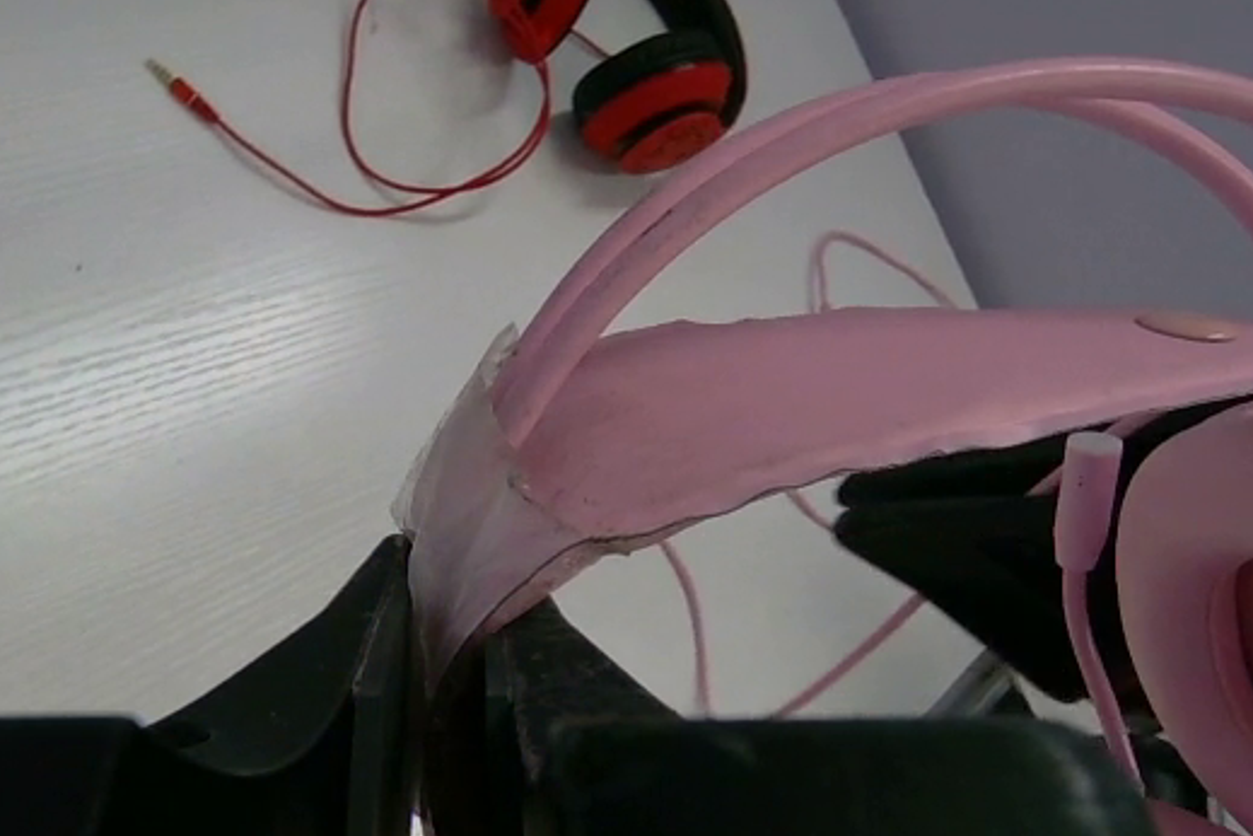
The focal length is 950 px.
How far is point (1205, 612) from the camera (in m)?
0.169
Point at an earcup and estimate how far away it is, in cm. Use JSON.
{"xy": [645, 107], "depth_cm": 50.4}
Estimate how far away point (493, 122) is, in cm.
52.6
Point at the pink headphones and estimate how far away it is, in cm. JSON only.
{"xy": [587, 445], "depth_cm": 11.9}
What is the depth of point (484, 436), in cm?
12.3
